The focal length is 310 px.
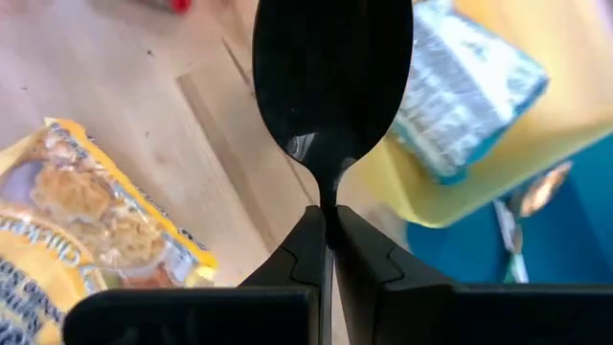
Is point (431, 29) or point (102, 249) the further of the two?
point (431, 29)

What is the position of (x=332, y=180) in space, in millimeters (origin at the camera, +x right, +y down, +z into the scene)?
(9, 3, 99)

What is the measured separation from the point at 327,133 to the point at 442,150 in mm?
150

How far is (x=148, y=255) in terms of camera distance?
6.99 inches

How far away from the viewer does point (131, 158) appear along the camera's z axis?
0.703 feet

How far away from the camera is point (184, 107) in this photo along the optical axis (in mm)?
222

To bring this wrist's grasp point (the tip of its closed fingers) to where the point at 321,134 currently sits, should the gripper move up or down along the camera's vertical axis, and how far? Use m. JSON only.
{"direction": "up", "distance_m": 0.029}

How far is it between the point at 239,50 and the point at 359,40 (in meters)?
0.166

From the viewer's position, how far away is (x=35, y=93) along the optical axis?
0.205 m

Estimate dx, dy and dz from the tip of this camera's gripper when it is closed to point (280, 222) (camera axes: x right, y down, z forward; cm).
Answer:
(-2.8, 2.0, 12.1)

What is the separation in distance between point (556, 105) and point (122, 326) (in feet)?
1.063

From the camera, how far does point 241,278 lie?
224 mm

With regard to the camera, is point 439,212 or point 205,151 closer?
point 439,212

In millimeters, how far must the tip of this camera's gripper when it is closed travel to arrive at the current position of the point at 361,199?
137

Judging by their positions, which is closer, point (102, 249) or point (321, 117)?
point (321, 117)

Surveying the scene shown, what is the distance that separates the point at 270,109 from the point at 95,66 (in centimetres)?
18.9

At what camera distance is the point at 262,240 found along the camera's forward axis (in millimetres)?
228

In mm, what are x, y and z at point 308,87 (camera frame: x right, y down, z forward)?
(1, -24, 89)

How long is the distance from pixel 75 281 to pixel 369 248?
6.94 inches

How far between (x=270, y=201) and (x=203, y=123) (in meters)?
0.074

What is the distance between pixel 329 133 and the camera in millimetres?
94

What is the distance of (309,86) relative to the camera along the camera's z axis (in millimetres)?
89

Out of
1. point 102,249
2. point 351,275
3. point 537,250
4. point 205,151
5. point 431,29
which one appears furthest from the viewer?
point 537,250

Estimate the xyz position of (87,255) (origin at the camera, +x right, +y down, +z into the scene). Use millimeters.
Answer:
(-120, 47, 172)

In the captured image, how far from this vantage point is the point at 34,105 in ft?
0.672

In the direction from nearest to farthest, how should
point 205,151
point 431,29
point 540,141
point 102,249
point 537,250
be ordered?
point 102,249, point 431,29, point 205,151, point 540,141, point 537,250

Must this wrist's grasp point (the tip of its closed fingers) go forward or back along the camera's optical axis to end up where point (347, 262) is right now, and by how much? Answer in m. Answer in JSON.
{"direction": "back", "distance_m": 0.022}
